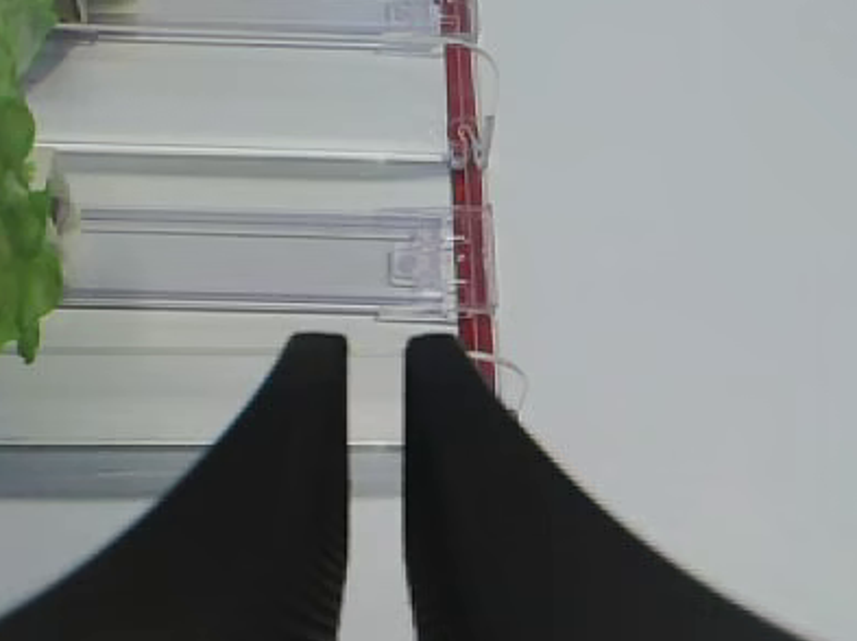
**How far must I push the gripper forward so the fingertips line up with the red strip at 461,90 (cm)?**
26.4 centimeters.

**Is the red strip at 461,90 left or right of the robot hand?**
Going by the photo, right.

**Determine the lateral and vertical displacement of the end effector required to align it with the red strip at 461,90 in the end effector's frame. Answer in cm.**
Move 3.0 centimeters to the right and 4.8 centimeters down.

